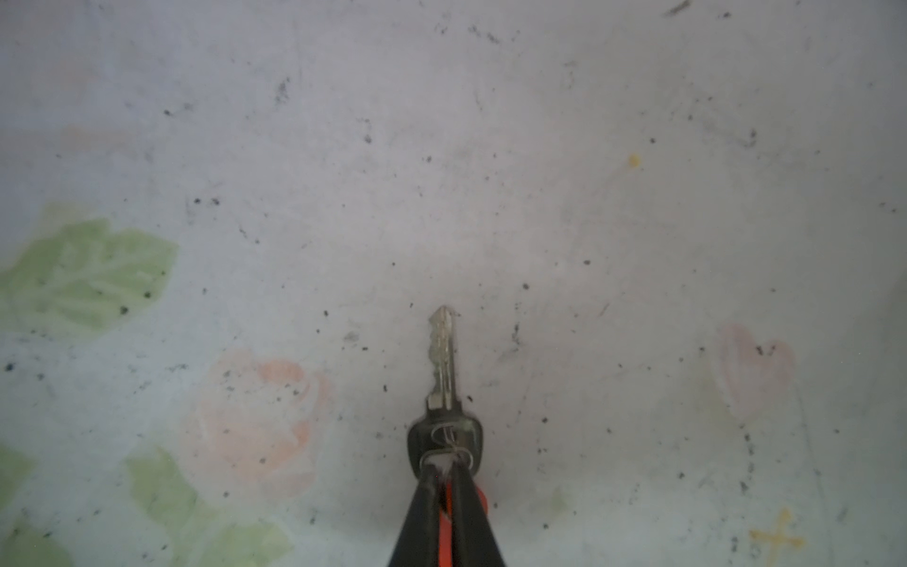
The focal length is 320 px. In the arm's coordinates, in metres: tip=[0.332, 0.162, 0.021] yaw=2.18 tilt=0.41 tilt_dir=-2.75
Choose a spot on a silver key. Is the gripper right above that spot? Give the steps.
Silver key: pixel (444, 359)
Where the gripper would land: (437, 458)
Offset right in the picture ≈ 0.003 m
Offset up in the picture ≈ 0.031 m
Picture right, in the arm's axes = (cos(yaw), sin(yaw)) = (cos(2.18), sin(2.18)) = (-0.572, 0.820)
Picture up, in the arm's axes = (-sin(yaw), cos(yaw)) = (-0.820, -0.572)
Move = offset right * picture right + offset up * picture up = 0.003 * (-0.572, 0.820) + 0.031 * (-0.820, -0.572) = (-0.027, -0.015) m
Target = tip + move = (0.332, 0.162) + (-0.027, -0.015) = (0.305, 0.147) m
Distance to move = sqrt((-0.027)^2 + (-0.015)^2) = 0.031 m
Lined up (within 0.02 m)? 0.031 >= 0.02, so no
